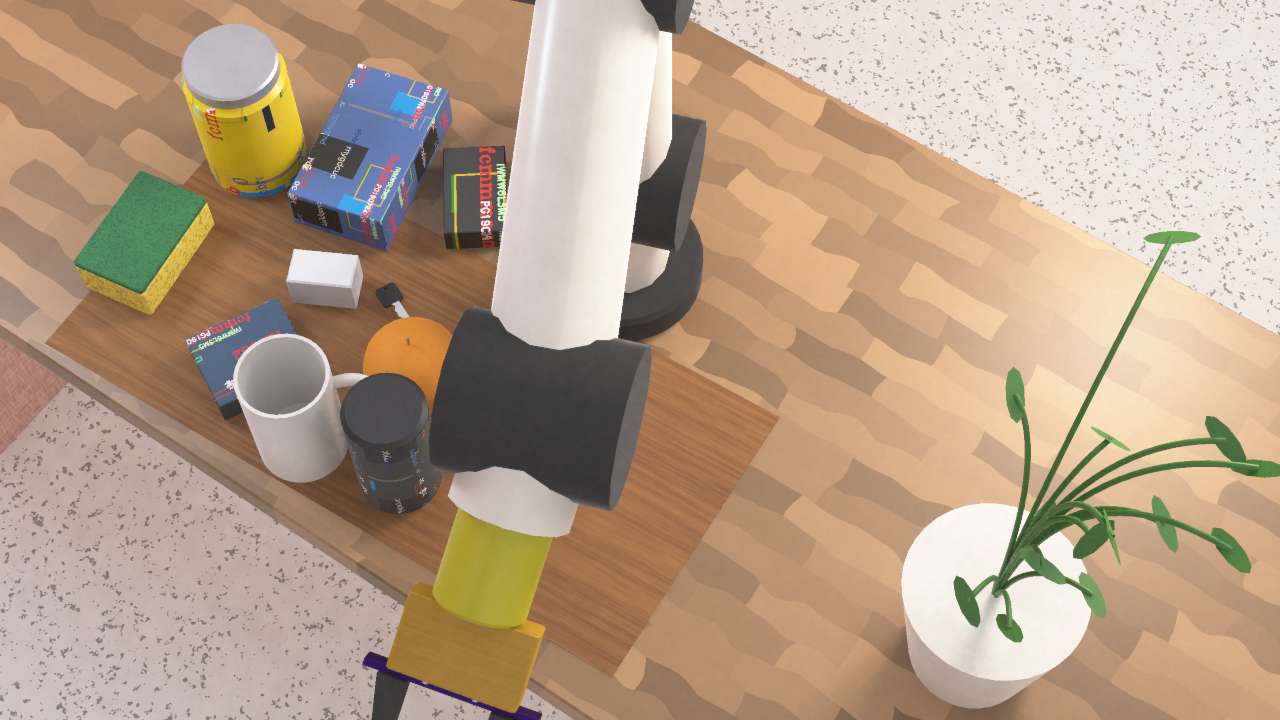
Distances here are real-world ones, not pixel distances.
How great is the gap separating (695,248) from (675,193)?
0.17 m

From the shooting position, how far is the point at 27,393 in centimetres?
226.8

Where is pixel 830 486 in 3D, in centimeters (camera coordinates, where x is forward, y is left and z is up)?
(152.5, -15.3, -10.2)

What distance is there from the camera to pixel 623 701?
1.44 m

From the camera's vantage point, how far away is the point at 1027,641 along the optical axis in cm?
133.4

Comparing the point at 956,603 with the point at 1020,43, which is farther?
the point at 1020,43

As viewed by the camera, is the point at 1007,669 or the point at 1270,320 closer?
the point at 1007,669

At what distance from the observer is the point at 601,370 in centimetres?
114.1

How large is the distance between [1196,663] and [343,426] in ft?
2.21

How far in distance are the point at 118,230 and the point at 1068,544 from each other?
0.81 m

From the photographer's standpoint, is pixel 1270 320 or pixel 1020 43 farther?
pixel 1020 43

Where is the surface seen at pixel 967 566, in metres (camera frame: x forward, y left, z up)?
(1.361, -0.235, -0.148)

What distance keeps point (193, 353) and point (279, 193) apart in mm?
183

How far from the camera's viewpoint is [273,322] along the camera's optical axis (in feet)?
5.14

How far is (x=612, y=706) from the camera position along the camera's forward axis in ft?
4.71

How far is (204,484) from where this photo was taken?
7.441ft

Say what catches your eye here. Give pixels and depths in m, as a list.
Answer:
- box [371, 157]: 1.620 m
- can [390, 442]: 1.406 m

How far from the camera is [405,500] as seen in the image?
148.7 centimetres
